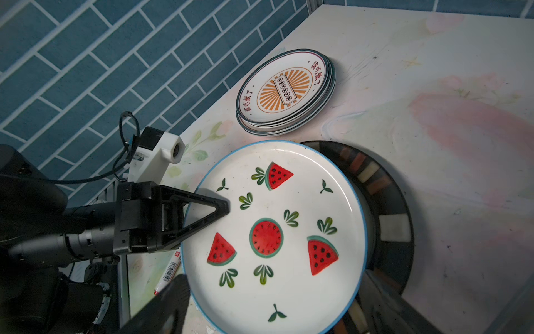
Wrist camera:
- I need the distance between the fingertips and the plate located at [280, 87]. Use inches. Number only.
= 13.5
